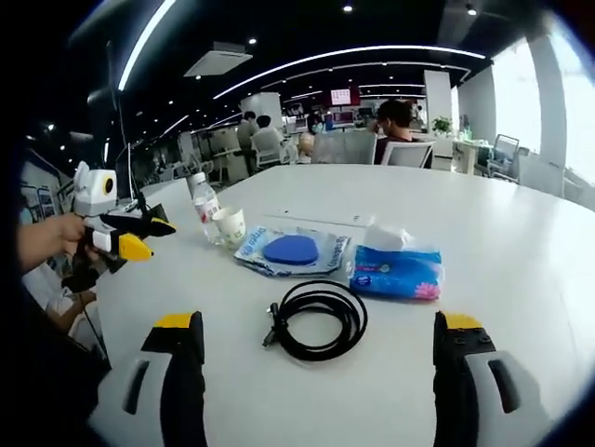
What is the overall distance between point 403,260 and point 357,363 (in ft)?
0.511

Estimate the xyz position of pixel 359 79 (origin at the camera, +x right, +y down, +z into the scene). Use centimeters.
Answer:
(128.7, -427.1, 444.0)

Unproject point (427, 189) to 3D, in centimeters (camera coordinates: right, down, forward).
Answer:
(39.0, -13.1, 59.9)

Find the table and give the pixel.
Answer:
(521, 279)

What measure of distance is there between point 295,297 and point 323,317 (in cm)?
4.9

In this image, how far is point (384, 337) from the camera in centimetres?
20.8

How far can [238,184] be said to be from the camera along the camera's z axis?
97.1cm

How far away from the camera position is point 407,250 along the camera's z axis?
0.262 meters

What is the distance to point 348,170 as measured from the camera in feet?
2.926

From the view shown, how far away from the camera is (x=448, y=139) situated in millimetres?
2510

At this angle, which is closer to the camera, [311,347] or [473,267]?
[311,347]

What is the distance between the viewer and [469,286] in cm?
23.7

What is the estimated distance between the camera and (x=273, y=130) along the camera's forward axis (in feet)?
9.200

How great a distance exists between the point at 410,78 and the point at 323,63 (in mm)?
2485

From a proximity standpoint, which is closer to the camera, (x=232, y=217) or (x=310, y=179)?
(x=232, y=217)

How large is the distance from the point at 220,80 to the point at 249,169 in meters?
2.707

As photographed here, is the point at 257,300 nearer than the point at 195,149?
Yes

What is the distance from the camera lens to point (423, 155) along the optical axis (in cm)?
115.1
